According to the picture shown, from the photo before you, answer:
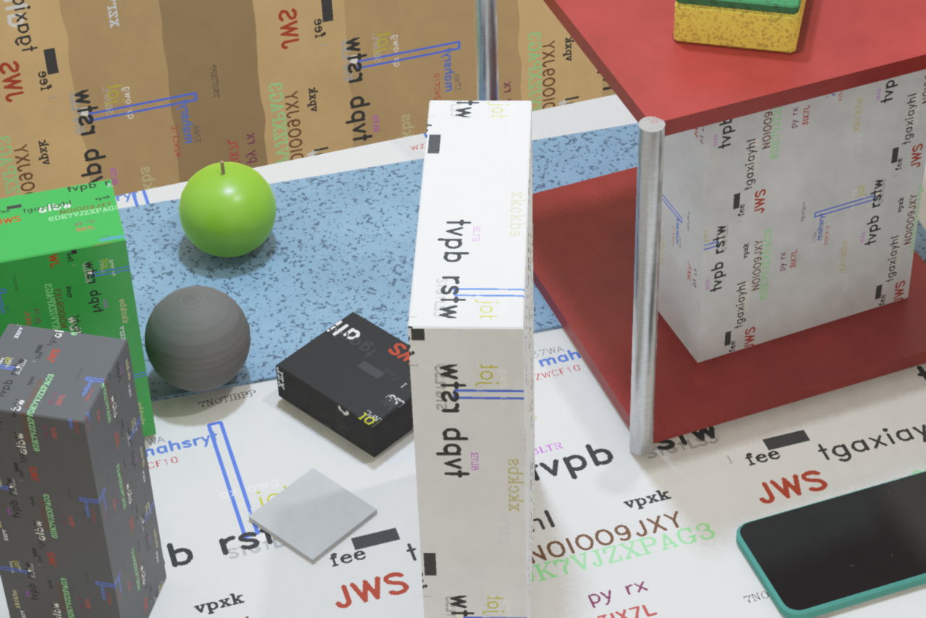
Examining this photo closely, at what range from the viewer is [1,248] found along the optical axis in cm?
130.7

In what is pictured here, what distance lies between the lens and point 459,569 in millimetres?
1177

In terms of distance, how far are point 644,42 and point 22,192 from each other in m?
0.86

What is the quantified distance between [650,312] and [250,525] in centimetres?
27.1

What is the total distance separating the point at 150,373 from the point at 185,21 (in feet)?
1.86

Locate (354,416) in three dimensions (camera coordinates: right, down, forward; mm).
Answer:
(-67, 66, 1382)

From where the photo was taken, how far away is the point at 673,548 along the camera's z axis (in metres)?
1.33

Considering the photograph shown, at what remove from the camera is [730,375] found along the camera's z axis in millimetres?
1423

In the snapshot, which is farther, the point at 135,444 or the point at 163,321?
the point at 163,321

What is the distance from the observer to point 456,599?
3.909 feet

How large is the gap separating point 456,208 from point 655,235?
178mm

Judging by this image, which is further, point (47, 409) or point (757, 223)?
point (757, 223)

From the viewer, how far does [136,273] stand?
153.4 cm

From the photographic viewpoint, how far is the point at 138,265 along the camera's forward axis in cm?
154.1

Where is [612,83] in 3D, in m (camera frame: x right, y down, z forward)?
(0.084, -0.127, 1.275)

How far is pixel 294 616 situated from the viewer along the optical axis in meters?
1.30

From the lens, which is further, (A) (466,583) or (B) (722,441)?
(B) (722,441)
